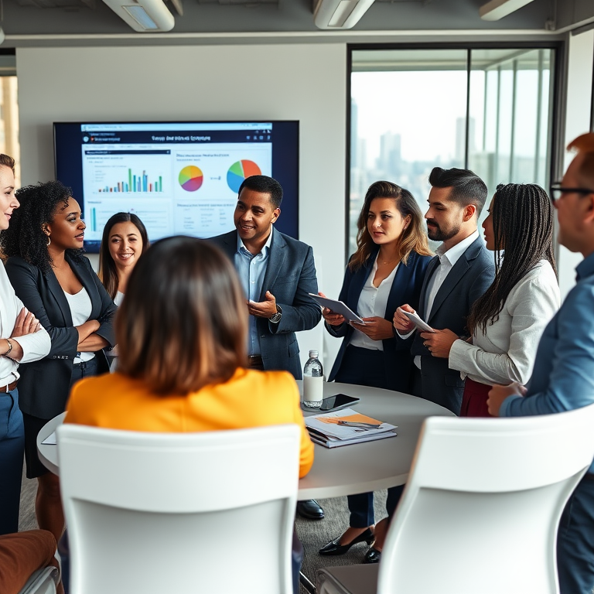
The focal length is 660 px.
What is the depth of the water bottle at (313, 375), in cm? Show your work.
Edge pixels: (313, 349), (313, 408)
Actual span across the view ≈ 20.5 cm
Span in pixels = 408 − 349 = 59 px
Distance = focal length × actual span ÷ span in pixels = 660 × 20.5 ÷ 59 = 229.3 cm
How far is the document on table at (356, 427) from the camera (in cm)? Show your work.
Edge pixels: (313, 440), (395, 425)
Actual span across the view ≈ 25.2 cm
Span in pixels = √((395 − 313)² + (440 − 425)²) = 83 px
Distance = focal length × actual span ÷ span in pixels = 660 × 25.2 ÷ 83 = 200.4 cm
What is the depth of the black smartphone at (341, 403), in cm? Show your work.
Edge pixels: (319, 409), (358, 398)
Actual span across the view ≈ 14.3 cm
Span in pixels = √((358 − 319)² + (409 − 398)²) = 41 px
Distance = focal length × actual span ÷ span in pixels = 660 × 14.3 ÷ 41 = 230.2 cm
